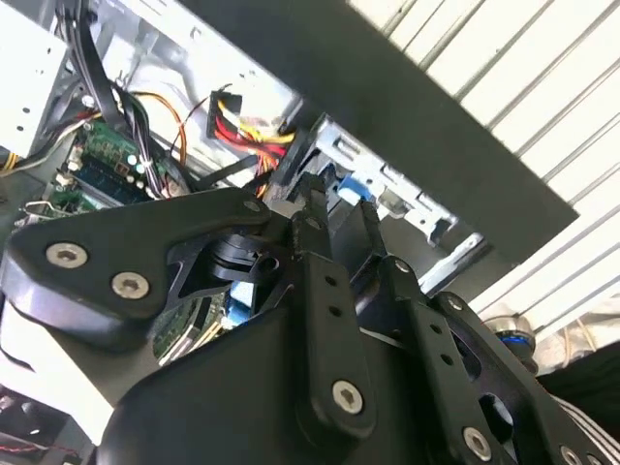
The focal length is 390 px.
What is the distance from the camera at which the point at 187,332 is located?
0.349 metres

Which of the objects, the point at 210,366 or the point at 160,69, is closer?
the point at 210,366

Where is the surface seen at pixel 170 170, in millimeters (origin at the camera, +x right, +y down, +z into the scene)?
(-102, -44, 285)

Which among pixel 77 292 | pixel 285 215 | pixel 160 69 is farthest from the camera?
pixel 160 69

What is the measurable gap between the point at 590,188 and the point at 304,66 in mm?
337

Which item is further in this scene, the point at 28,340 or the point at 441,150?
the point at 441,150

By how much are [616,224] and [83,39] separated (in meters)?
0.458

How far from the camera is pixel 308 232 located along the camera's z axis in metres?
0.111

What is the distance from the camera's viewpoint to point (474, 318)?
0.114 m

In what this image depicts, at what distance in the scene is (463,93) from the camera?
0.315m

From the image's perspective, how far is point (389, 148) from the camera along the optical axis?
0.158 meters

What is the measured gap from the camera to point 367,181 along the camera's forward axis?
7.18 inches

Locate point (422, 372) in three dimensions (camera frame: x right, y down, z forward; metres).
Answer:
(0.024, 0.029, 0.079)

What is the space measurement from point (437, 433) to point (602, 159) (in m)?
0.374

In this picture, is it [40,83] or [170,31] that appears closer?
[170,31]

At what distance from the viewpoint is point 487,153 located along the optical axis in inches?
6.20

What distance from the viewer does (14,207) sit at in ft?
1.054

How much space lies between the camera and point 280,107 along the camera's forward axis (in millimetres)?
156

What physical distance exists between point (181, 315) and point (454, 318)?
329 millimetres

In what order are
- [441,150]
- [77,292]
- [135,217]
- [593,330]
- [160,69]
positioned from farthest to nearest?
[593,330] > [160,69] > [441,150] > [135,217] > [77,292]

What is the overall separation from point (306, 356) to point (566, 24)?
1.123ft

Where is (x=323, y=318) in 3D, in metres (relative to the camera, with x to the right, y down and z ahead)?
(0.003, 0.017, 0.077)

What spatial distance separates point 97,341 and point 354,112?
121 mm
